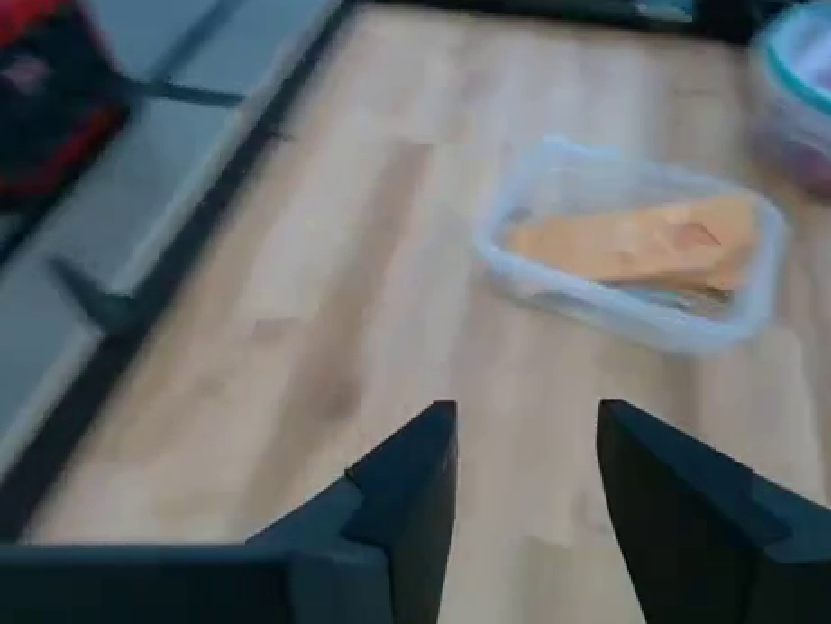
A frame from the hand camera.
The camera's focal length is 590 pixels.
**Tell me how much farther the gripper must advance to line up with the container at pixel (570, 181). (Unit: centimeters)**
36.7 centimeters

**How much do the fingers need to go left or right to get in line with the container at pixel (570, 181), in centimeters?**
Right by 5.8 centimeters

